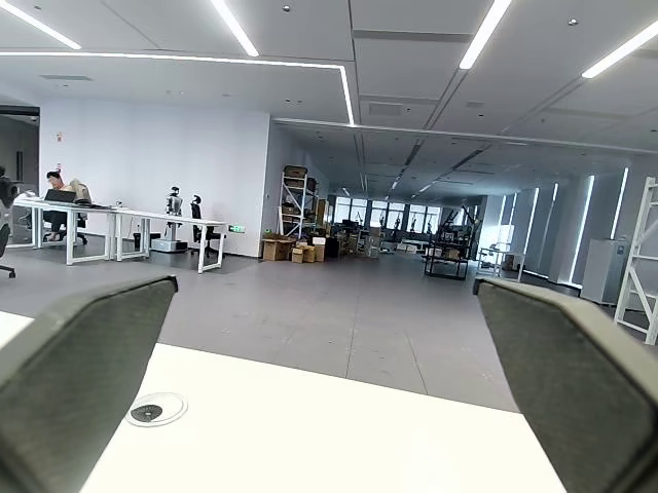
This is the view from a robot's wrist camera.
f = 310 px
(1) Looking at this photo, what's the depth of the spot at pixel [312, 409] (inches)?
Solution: ~14.4 in
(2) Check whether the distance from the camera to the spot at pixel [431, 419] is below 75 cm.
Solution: yes
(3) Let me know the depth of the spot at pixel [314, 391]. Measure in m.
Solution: ~0.398 m
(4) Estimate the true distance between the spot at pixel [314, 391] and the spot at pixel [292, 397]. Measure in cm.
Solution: ~3.1 cm
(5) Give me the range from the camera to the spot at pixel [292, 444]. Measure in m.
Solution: ~0.308 m
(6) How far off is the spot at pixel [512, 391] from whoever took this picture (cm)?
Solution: ~7.8 cm
